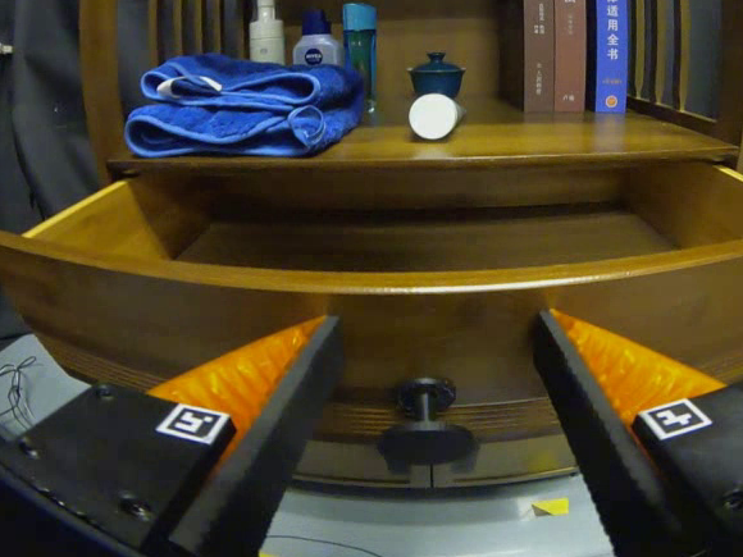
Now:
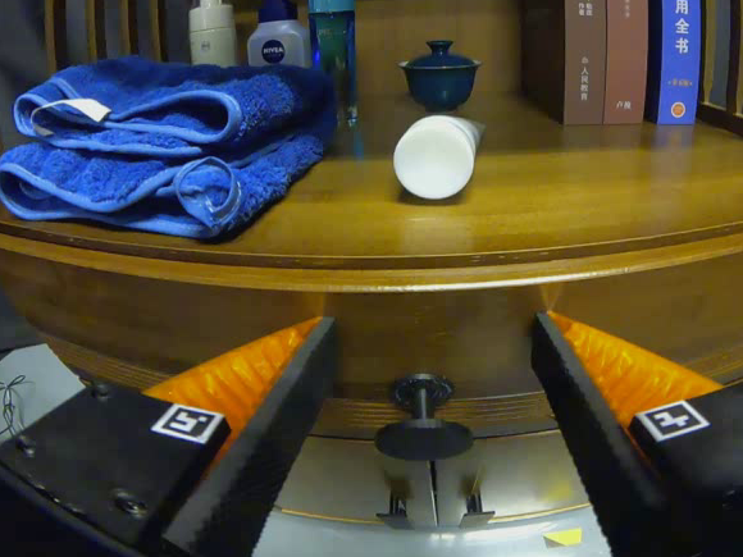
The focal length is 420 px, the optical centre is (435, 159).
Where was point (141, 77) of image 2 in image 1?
[228, 67]
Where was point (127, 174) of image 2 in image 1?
[246, 120]
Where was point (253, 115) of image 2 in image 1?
[325, 89]
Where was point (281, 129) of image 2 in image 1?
[336, 103]
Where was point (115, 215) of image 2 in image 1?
[232, 146]
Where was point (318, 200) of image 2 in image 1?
[359, 143]
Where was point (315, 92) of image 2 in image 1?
[354, 83]
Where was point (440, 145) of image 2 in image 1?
[435, 108]
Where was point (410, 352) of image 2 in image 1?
moved
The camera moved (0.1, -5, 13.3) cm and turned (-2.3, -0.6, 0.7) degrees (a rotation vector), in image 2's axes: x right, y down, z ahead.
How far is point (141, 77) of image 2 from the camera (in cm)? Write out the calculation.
Same point in image 1: (228, 67)
Lens distortion: too large to triangulate
Depth ≈ 22.6 cm
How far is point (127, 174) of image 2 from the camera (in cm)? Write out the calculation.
Same point in image 1: (246, 120)
Lens distortion: too large to triangulate
Depth ≈ 14.6 cm
